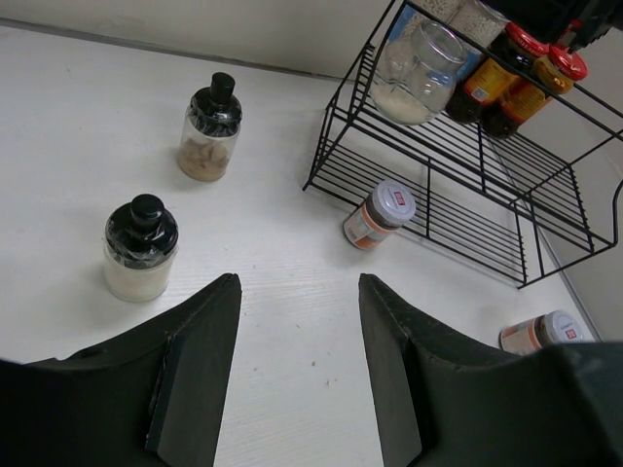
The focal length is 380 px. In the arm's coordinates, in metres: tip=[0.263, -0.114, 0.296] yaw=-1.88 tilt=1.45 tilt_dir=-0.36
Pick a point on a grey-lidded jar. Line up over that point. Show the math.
Grey-lidded jar: at (210, 131)
Spot straight below the gripper: (191, 396)
Gap right in the image ≈ -0.033 m (measured in the arm's xy plane; from this camera angle, the point appears right of the landing spot)
Gap up in the image ≈ 0.262 m
Image right, in the arm's axes = (cos(yaw), sin(yaw)) = (cos(-1.88), sin(-1.88)) = (-0.304, -0.953)
Image up, in the arm's axes = (-sin(yaw), cos(yaw)) = (0.953, -0.304)
Move = gap right × image right + gap up × image up = -0.033 × (-0.304, -0.953) + 0.262 × (0.953, -0.304) = (0.260, -0.048) m
Target = tip + move = (0.263, -0.114) + (0.260, -0.048) = (0.523, -0.162) m
Length of the move = √(0.260² + (-0.048)²) = 0.264 m
Lined up before moving (within 0.02 m)? 0.264 ≥ 0.02, so no
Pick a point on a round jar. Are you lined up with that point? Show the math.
Round jar: at (387, 208)
Spot straight below the gripper: (191, 396)
Gap right in the image ≈ 0.194 m
Gap up in the image ≈ 0.221 m
Image right, in the arm's axes = (cos(yaw), sin(yaw)) = (cos(-1.88), sin(-1.88)) = (-0.304, -0.953)
Image up, in the arm's axes = (-sin(yaw), cos(yaw)) = (0.953, -0.304)
Move = gap right × image right + gap up × image up = 0.194 × (-0.304, -0.953) + 0.221 × (0.953, -0.304) = (0.152, -0.252) m
Target = tip + move = (0.263, -0.114) + (0.152, -0.252) = (0.415, -0.366) m
Length of the move = √(0.152² + (-0.252)²) = 0.294 m
Lined up (within 0.02 m)? 0.294 ≥ 0.02, so no
